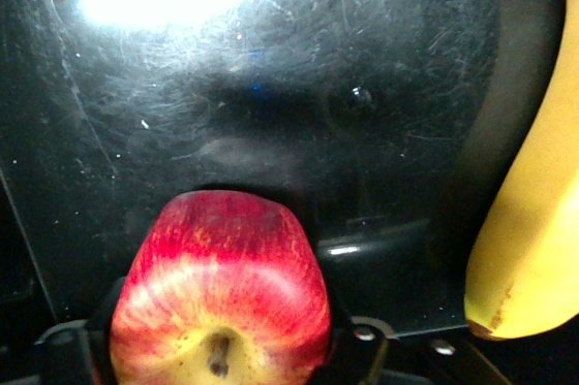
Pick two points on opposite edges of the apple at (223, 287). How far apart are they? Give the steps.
True size ≈ 5.8 cm
Endpoints: (123, 287), (325, 287)
Size in the image = 325 - 123 = 202 px
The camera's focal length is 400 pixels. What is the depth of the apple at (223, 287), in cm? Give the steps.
Distance = focal length * true size / size in the image = 400 * 5.8 / 202 = 11.5 cm
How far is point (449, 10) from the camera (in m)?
0.144
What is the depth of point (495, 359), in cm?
16.4
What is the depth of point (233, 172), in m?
0.163
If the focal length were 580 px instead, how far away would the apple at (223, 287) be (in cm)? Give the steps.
Distance = focal length * true size / size in the image = 580 * 5.8 / 202 = 16.7 cm
